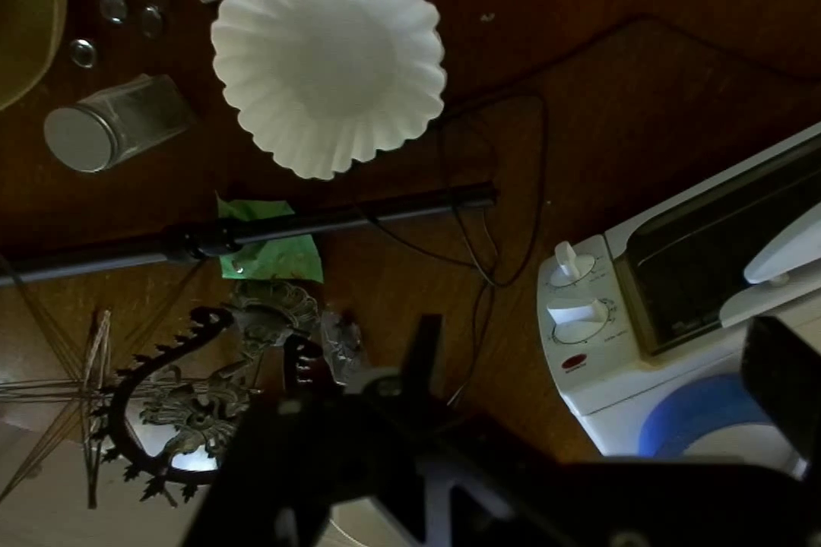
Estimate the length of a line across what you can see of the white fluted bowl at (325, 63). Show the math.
Actual size ≈ 15.0 cm
Edges: (224, 90), (442, 90)
Size in pixels = 442 - 224 = 218 px
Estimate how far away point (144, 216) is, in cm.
50.4
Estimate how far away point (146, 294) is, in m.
0.542
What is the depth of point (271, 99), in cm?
41.6
